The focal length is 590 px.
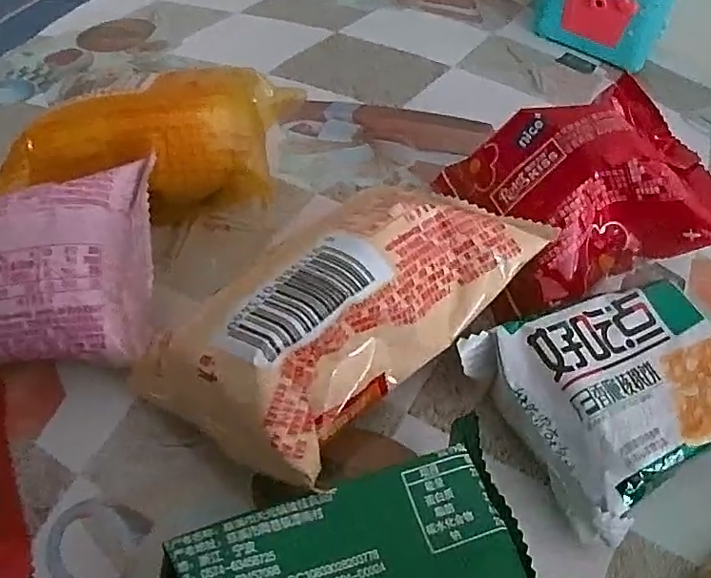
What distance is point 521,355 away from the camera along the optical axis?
5.38 inches

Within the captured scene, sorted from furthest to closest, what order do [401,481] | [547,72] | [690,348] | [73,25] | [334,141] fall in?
1. [73,25]
2. [547,72]
3. [334,141]
4. [690,348]
5. [401,481]

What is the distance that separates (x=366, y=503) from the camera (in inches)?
4.28

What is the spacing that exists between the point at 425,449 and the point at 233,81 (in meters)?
0.13

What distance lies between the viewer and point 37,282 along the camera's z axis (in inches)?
5.30

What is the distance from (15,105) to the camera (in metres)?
0.25

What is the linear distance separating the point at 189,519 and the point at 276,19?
273 mm

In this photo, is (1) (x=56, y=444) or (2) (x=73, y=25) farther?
(2) (x=73, y=25)

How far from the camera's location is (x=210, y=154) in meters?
0.17

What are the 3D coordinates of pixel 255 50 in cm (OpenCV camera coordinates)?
(-5.0, -12.4, 27.9)

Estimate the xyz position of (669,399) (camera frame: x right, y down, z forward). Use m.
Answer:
(0.077, 0.024, 0.128)

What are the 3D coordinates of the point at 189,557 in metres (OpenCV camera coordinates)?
(-0.031, 0.048, 0.097)

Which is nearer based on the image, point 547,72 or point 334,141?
point 334,141

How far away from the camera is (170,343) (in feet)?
0.41

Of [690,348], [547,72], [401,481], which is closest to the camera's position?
[401,481]

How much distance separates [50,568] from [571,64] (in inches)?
12.96

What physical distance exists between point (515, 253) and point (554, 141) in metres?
0.04

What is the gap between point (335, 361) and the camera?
0.12 meters

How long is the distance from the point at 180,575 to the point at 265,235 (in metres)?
0.12

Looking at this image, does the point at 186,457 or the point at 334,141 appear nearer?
the point at 186,457

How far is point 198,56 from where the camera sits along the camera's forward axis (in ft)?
0.90

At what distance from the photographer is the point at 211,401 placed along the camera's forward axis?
0.386 feet

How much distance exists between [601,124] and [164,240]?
0.14 m
